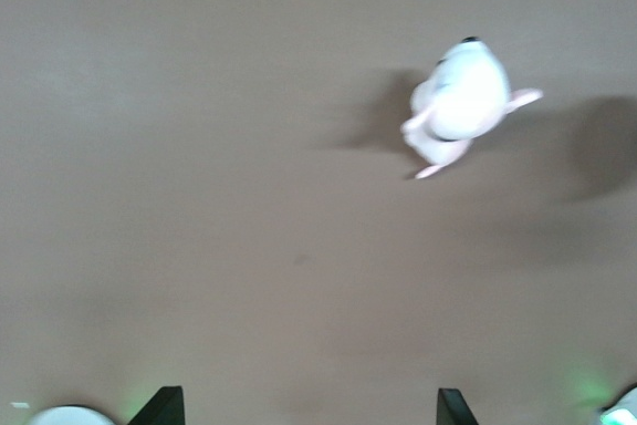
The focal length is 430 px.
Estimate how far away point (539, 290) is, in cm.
73.6
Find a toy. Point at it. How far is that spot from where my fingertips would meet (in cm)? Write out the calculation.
Where the fingertips would meet: pixel (310, 413), depth ~ 16.4 cm
Toy: pixel (465, 97), depth ~ 48.0 cm
Ahead = object depth - fingertip depth = 48.0 - 16.4 = 31.6 cm
Right of the fingertips ~ 15.4 cm
Down from the fingertips ~ -23.5 cm
Total distance = sqrt(ahead**2 + right**2 + down**2) = sqrt(31.6**2 + 15.4**2 + (-23.5)**2) = 42.3 cm
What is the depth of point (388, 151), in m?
0.65
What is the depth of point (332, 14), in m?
0.60
